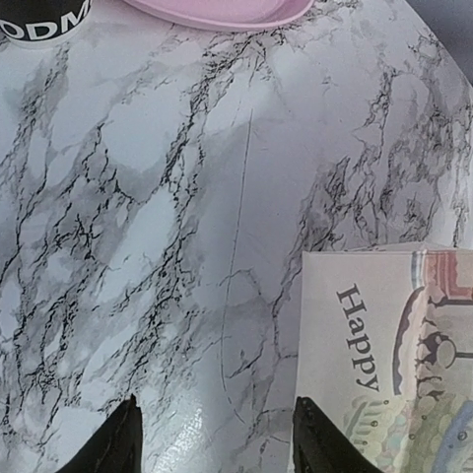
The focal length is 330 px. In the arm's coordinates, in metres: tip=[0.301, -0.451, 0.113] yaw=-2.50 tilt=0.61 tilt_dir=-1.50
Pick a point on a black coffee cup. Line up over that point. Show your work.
Black coffee cup: pixel (33, 24)
Going straight down, the gripper lands at: (158, 346)
Gap right in the picture ≈ -0.081 m
Gap up in the picture ≈ 0.182 m
Picture right, in the arm's axes = (cos(yaw), sin(yaw)) = (cos(-2.50), sin(-2.50)) = (-0.801, -0.598)
Picture up, in the arm's axes = (-sin(yaw), cos(yaw)) = (0.598, -0.801)
Move = gap right × picture right + gap up × picture up = -0.081 × (-0.801, -0.598) + 0.182 × (0.598, -0.801) = (0.174, -0.097) m
Target = tip + move = (0.301, -0.451) + (0.174, -0.097) = (0.475, -0.548) m
Distance to move = √(0.174² + (-0.097)²) = 0.199 m
Lined up before moving (within 0.02 m)? 0.199 ≥ 0.02, so no
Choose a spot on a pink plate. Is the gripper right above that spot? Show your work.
Pink plate: pixel (198, 17)
Going straight down, the gripper lands at: (158, 346)
Gap right in the picture ≈ 0.024 m
Gap up in the picture ≈ 0.221 m
Picture right, in the arm's axes = (cos(yaw), sin(yaw)) = (cos(-2.50), sin(-2.50)) = (-0.801, -0.598)
Picture up, in the arm's axes = (-sin(yaw), cos(yaw)) = (0.598, -0.801)
Move = gap right × picture right + gap up × picture up = 0.024 × (-0.801, -0.598) + 0.221 × (0.598, -0.801) = (0.113, -0.191) m
Target = tip + move = (0.301, -0.451) + (0.113, -0.191) = (0.414, -0.642) m
Distance to move = √(0.113² + (-0.191)²) = 0.222 m
Lined up (within 0.02 m)? 0.222 ≥ 0.02, so no
